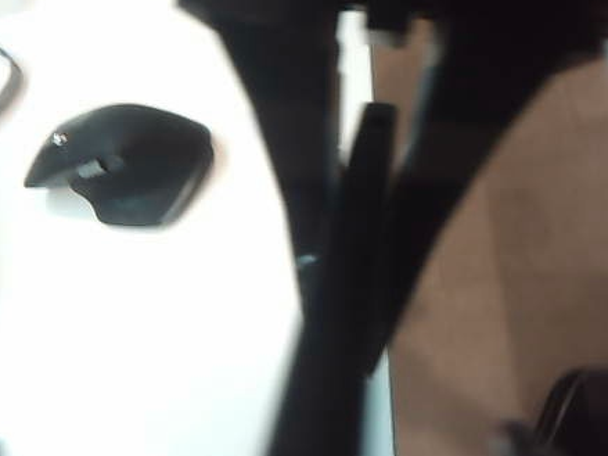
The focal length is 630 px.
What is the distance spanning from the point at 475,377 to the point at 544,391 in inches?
4.29

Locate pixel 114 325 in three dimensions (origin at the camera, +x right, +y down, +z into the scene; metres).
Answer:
(-0.112, 0.057, 0.376)

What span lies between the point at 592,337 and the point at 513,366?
14.1cm

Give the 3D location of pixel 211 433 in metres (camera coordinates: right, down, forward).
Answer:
(-0.049, 0.108, 0.339)

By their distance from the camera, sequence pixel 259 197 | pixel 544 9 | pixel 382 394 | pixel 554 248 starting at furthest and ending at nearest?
pixel 554 248, pixel 259 197, pixel 382 394, pixel 544 9

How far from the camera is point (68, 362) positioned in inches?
14.55

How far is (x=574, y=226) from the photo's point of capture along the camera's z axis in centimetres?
114.6

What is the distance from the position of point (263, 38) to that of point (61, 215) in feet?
1.108

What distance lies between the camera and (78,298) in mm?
387

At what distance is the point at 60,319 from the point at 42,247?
0.177 ft

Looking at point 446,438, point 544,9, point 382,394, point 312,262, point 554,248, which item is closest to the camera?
point 544,9

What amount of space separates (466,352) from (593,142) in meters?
0.495

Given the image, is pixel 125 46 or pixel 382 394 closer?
pixel 382 394

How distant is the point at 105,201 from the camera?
0.398 m

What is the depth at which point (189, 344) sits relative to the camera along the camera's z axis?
363mm

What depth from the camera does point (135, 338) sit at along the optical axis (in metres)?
0.370

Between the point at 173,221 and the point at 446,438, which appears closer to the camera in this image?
the point at 173,221

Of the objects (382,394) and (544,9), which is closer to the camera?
(544,9)

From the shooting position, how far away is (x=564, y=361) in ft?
3.436

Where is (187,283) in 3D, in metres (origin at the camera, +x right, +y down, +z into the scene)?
(-0.070, 0.033, 0.380)

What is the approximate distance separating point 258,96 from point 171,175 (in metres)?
0.278

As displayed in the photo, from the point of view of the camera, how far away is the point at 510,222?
1169 mm

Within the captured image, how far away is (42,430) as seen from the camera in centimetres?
35.4
